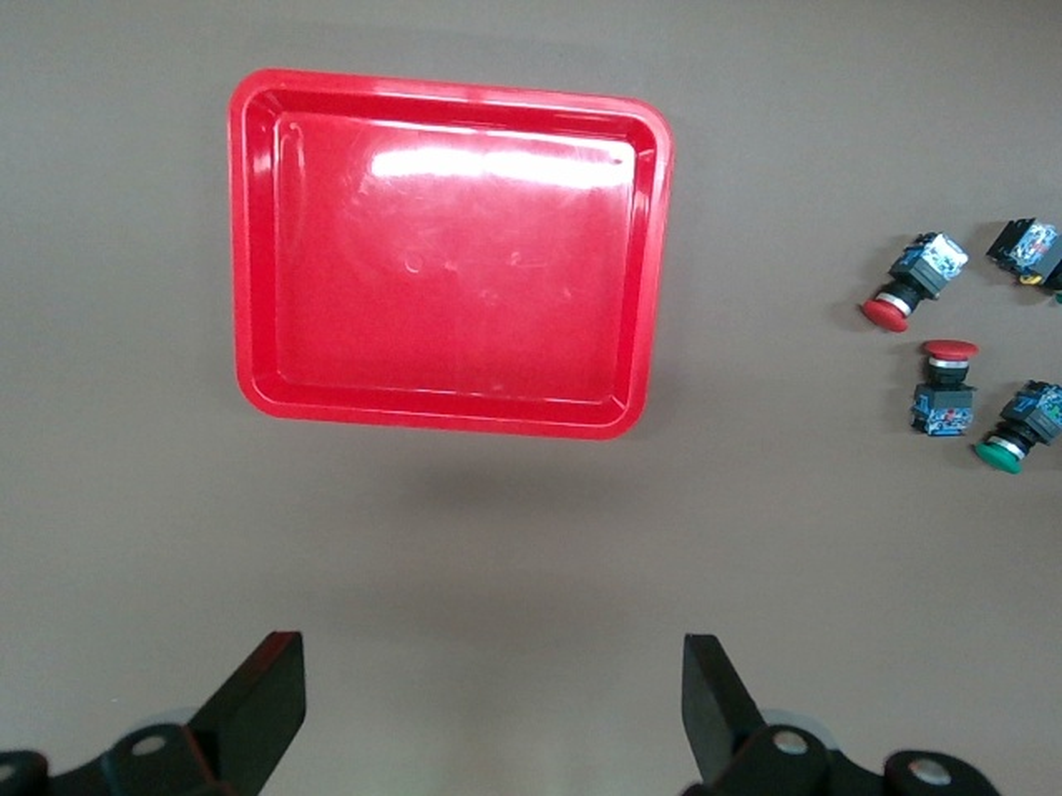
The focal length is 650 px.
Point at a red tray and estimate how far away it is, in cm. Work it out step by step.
Location: (448, 247)
Edges: (235, 240), (657, 271)
Apparent size = √((657 - 235)² + (271 - 240)²) = 423 px
Actual size ≈ 32.7 cm
Depth = focal length × actual size / apparent size = 650 × 32.7 / 423 = 50.2 cm
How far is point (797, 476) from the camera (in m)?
0.574
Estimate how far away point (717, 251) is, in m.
0.527
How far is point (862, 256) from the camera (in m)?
0.531
